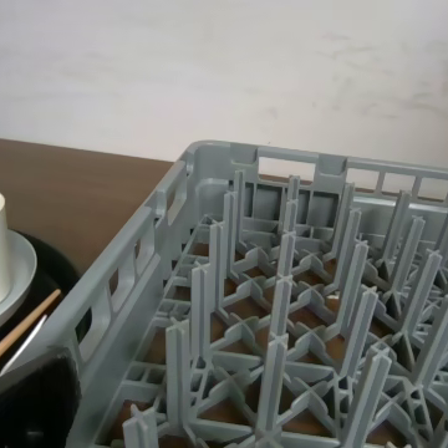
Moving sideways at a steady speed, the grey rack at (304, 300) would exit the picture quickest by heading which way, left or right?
right
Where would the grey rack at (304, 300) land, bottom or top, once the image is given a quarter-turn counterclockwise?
top
